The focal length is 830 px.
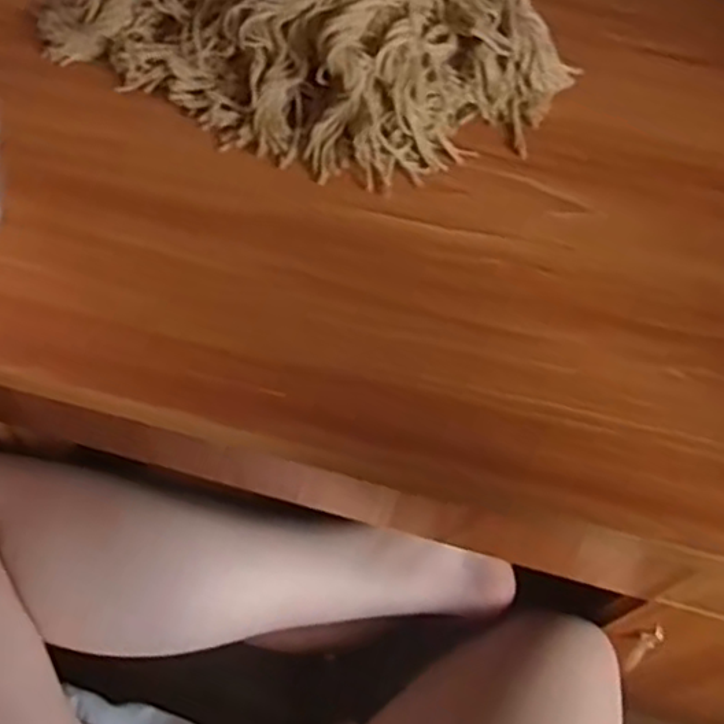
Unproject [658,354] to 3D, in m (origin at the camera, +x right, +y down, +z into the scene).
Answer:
(0.169, -0.004, 0.479)

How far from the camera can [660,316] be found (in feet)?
1.630

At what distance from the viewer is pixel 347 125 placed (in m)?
0.519

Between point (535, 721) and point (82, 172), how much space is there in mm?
490

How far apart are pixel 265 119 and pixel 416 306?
0.158 metres

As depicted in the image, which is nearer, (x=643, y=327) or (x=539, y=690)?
(x=643, y=327)

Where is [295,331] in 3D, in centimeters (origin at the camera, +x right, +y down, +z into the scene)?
(-3.9, -1.8, 47.6)

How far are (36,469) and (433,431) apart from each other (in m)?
0.320

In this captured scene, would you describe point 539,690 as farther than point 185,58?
Yes

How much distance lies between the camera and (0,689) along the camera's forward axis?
550mm

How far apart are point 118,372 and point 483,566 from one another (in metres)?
0.357

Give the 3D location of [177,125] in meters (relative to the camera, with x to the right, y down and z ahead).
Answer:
(-0.118, -0.151, 0.525)

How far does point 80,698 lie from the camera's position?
0.641 m

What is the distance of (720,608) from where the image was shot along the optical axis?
570 millimetres

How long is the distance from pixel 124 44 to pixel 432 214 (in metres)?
0.231

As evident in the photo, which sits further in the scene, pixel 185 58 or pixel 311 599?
pixel 311 599

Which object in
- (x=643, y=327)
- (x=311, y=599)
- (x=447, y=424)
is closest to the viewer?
(x=447, y=424)

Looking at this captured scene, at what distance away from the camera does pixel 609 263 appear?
1.683 ft

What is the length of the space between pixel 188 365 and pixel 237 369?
0.029 meters

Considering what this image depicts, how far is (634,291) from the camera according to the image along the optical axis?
50.6cm

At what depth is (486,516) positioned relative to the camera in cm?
54.2

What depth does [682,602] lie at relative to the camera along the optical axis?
57.5cm

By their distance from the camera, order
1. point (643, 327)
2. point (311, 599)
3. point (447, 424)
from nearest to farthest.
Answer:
point (447, 424)
point (643, 327)
point (311, 599)
